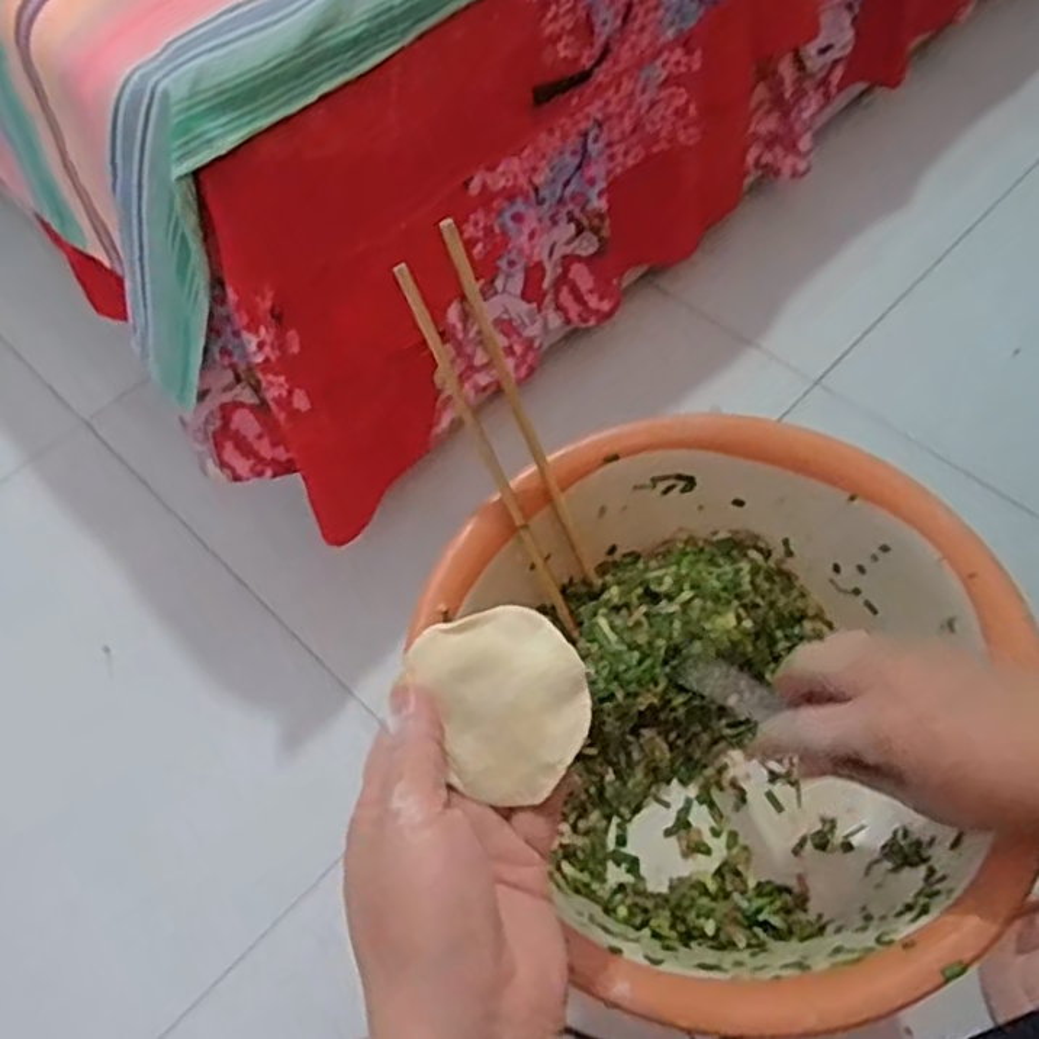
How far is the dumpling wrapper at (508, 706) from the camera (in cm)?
32.4
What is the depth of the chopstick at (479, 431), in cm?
46.2
